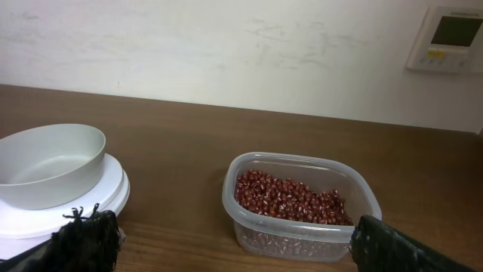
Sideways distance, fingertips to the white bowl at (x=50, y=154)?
left 24.7 cm
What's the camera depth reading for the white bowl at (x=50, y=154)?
31.6 cm
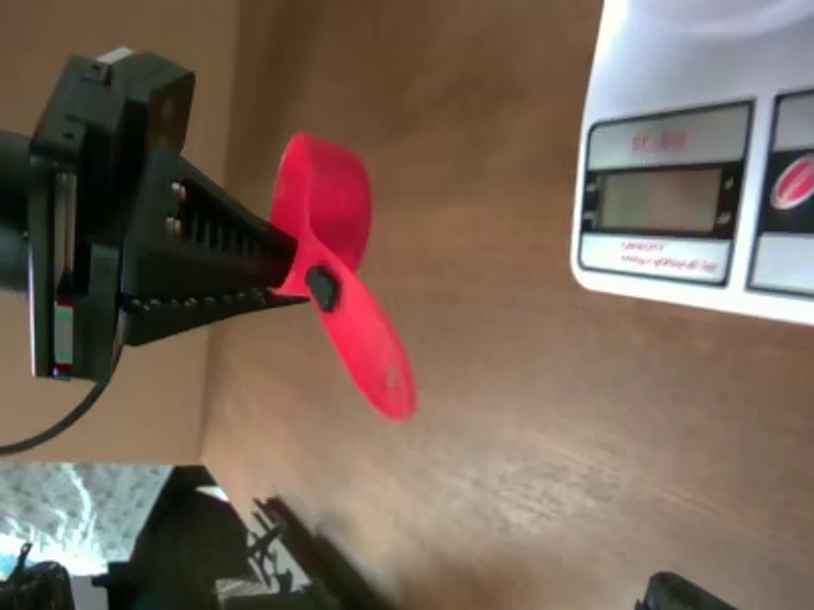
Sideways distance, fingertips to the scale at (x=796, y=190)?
right 12.1 cm
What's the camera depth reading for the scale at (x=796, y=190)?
18.2 cm
